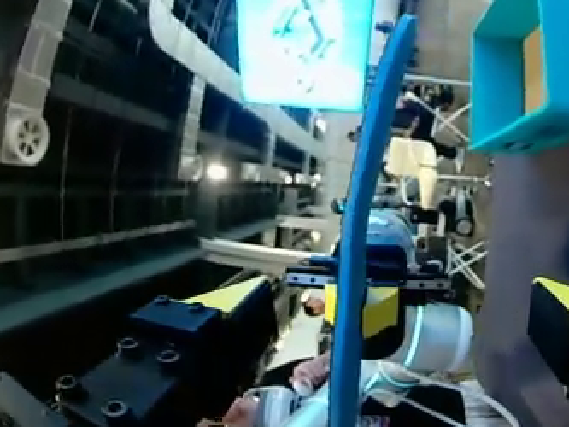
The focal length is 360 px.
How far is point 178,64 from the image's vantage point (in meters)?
5.21

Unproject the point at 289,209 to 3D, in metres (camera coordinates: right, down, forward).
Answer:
(0.105, -0.087, 7.407)

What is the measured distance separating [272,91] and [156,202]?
4.25m

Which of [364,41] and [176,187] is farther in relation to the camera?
[176,187]

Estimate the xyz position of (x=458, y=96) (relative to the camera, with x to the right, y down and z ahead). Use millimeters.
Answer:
(2180, -1485, 4008)

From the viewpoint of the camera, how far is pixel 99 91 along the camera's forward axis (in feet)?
13.38

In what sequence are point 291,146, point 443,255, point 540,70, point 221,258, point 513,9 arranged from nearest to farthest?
point 513,9 < point 540,70 < point 443,255 < point 221,258 < point 291,146

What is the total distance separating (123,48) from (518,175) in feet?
16.20

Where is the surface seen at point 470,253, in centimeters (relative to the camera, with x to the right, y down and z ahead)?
(160.8, 39.9, 286.8)

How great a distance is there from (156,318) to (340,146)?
6.76m

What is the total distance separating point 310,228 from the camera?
7.19 metres

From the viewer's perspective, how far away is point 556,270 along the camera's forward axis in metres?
0.52

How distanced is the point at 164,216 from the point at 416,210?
398.7 centimetres

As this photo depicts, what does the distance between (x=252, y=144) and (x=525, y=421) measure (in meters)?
7.02

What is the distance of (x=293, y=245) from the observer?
737.7 cm

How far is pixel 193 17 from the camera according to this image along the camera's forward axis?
514.3 centimetres

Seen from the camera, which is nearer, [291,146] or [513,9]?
[513,9]

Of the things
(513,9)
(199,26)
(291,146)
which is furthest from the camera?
(291,146)

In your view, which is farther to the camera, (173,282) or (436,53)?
(173,282)

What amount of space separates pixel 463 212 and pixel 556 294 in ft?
12.11

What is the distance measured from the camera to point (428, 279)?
0.28m

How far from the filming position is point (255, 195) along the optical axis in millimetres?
7512

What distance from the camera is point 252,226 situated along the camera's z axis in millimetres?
7351
